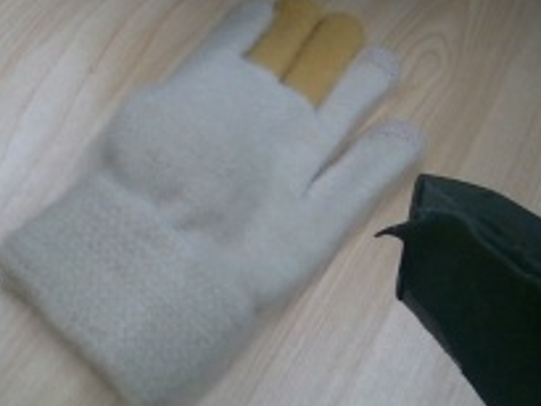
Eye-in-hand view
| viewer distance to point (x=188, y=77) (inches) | 8.6 |
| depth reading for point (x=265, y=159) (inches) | 8.7 |
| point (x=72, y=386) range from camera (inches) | 6.8 |
